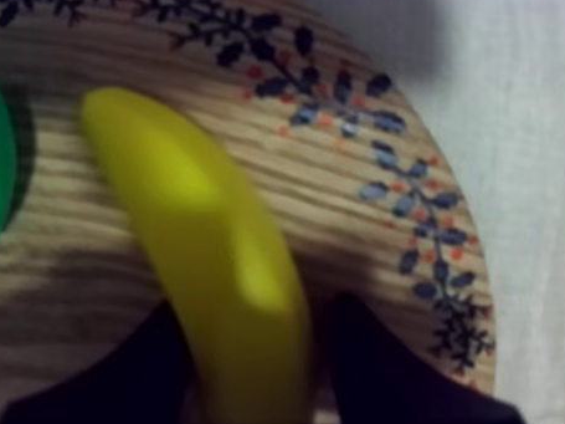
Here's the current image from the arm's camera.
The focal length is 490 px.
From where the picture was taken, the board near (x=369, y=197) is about 0.125 metres away.
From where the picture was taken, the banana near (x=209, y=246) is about 0.108 metres away.
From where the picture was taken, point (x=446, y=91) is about 0.135 metres away.
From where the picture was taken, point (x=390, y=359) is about 0.090 metres away.
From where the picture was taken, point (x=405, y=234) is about 0.128 metres away.
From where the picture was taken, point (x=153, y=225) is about 0.111 metres away.
